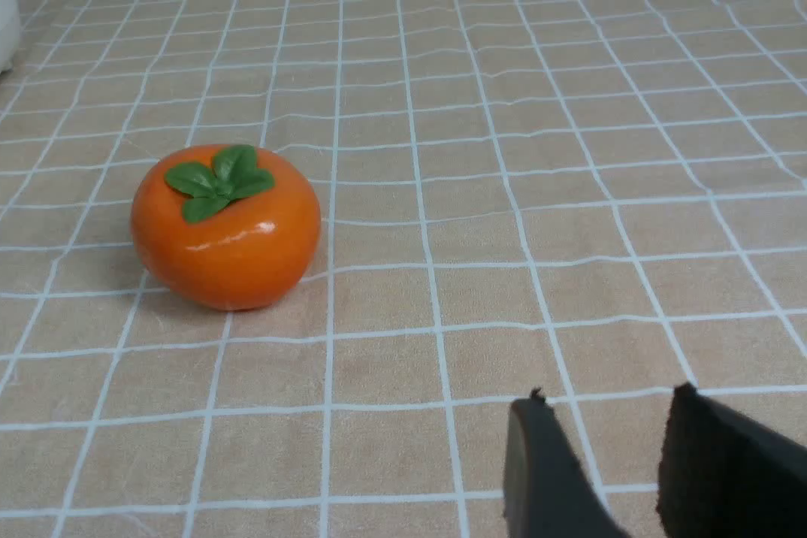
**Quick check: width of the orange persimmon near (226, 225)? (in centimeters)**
8.4 centimeters

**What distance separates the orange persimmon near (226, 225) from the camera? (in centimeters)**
29.1 centimeters

